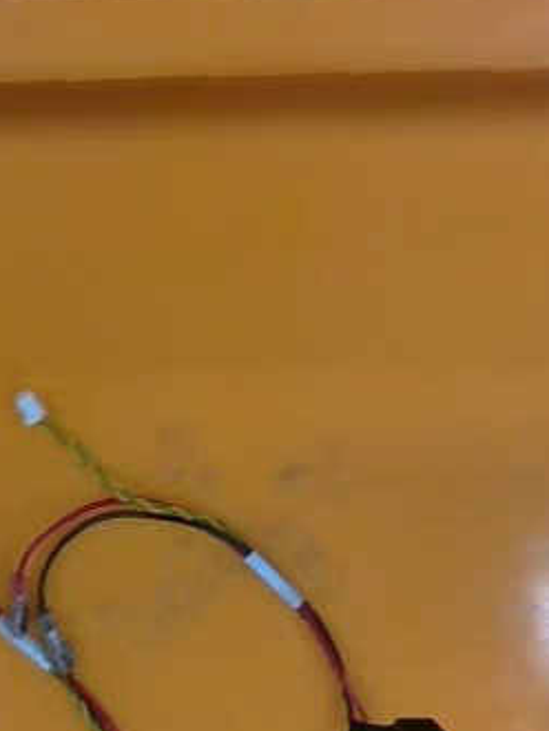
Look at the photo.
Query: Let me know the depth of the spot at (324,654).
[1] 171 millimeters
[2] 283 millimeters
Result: 2
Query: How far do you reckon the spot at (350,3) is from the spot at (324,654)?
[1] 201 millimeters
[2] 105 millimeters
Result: 1
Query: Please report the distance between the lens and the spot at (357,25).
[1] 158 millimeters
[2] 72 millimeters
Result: 1
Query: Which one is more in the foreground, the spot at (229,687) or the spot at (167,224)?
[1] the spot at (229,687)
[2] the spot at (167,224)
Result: 2
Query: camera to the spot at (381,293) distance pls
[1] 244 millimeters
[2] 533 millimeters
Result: 1
